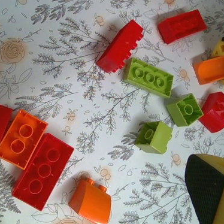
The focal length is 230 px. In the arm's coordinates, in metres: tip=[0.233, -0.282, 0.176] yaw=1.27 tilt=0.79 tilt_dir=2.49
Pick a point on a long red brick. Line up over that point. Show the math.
Long red brick: at (43, 171)
Where the gripper would land: (34, 156)
Gap right in the image ≈ 0.009 m
Gap up in the image ≈ -0.015 m
Image right, in the arm's axes = (cos(yaw), sin(yaw)) = (cos(1.27), sin(1.27)) = (0.296, 0.955)
Image up, in the arm's axes = (-sin(yaw), cos(yaw)) = (-0.955, 0.296)
Move = gap right · image right + gap up · image up = 0.009 · (0.296, 0.955) + (-0.015) · (-0.955, 0.296) = (0.017, 0.004) m
Goal = tip + move = (0.233, -0.282) + (0.017, 0.004) = (0.250, -0.278) m
Distance to move = √(0.017² + 0.004²) = 0.017 m
Lined up already (within 0.02 m)? 0.017 < 0.02, so yes
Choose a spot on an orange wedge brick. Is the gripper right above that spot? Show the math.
Orange wedge brick: at (90, 201)
Where the gripper would land: (34, 156)
Gap right in the image ≈ 0.054 m
Gap up in the image ≈ -0.043 m
Image right, in the arm's axes = (cos(yaw), sin(yaw)) = (cos(1.27), sin(1.27)) = (0.296, 0.955)
Image up, in the arm's axes = (-sin(yaw), cos(yaw)) = (-0.955, 0.296)
Move = gap right · image right + gap up · image up = 0.054 · (0.296, 0.955) + (-0.043) · (-0.955, 0.296) = (0.057, 0.039) m
Goal = tip + move = (0.233, -0.282) + (0.057, 0.039) = (0.290, -0.243) m
Distance to move = √(0.057² + 0.039²) = 0.069 m
Lined up (within 0.02 m)? 0.069 ≥ 0.02, so no
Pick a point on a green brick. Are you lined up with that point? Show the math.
Green brick: at (153, 136)
Where the gripper would land: (34, 156)
Gap right in the image ≈ 0.128 m
Gap up in the image ≈ 0.018 m
Image right, in the arm's axes = (cos(yaw), sin(yaw)) = (cos(1.27), sin(1.27)) = (0.296, 0.955)
Image up, in the arm's axes = (-sin(yaw), cos(yaw)) = (-0.955, 0.296)
Move = gap right · image right + gap up · image up = 0.128 · (0.296, 0.955) + 0.018 · (-0.955, 0.296) = (0.021, 0.128) m
Goal = tip + move = (0.233, -0.282) + (0.021, 0.128) = (0.254, -0.154) m
Distance to move = √(0.021² + 0.128²) = 0.130 m
Lined up (within 0.02 m)? 0.130 ≥ 0.02, so no
